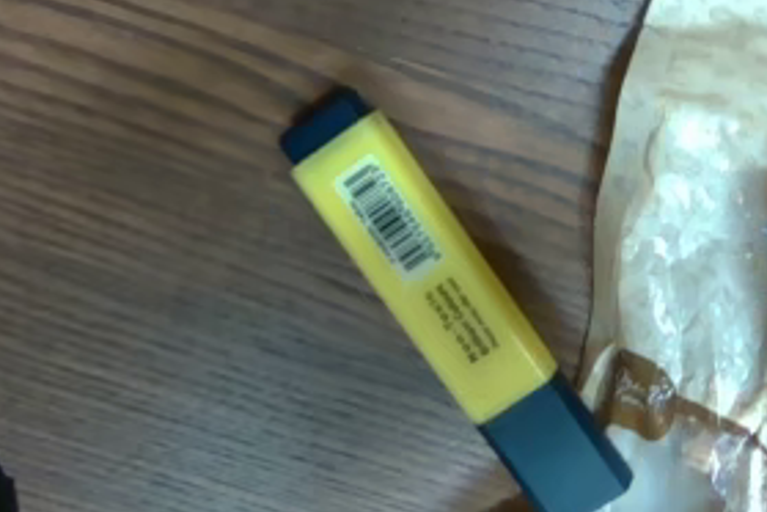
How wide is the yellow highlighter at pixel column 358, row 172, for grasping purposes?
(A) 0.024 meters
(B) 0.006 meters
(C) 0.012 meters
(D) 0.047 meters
(A)
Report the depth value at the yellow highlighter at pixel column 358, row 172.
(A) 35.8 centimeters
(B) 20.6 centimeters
(B)
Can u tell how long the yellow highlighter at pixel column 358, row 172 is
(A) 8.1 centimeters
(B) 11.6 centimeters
(B)
